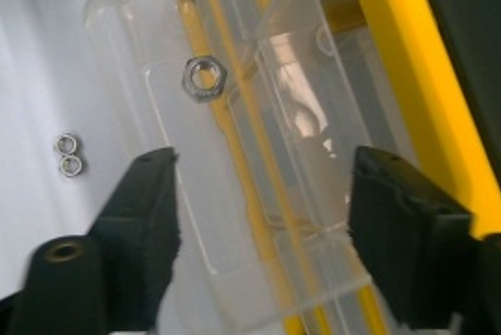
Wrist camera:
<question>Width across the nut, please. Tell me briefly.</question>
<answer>Just about 0.8 inches.</answer>
